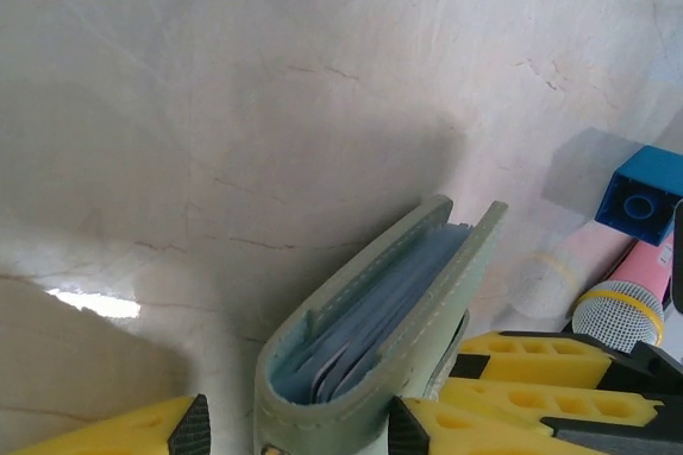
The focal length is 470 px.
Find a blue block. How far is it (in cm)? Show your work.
Position in the image: (644, 190)
Edges: (628, 235), (662, 150)
Apparent size = sqrt((662 - 628)^2 + (235 - 150)^2) = 92 px
True size ≈ 4.8 cm
Depth = focal length * true size / apparent size = 470 * 4.8 / 92 = 24.5 cm
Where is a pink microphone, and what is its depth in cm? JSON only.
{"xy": [620, 314], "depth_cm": 30.1}
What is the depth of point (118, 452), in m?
0.07
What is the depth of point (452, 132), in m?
0.12
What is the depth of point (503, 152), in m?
0.14
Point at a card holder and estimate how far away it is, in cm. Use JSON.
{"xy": [330, 377], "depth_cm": 9.0}
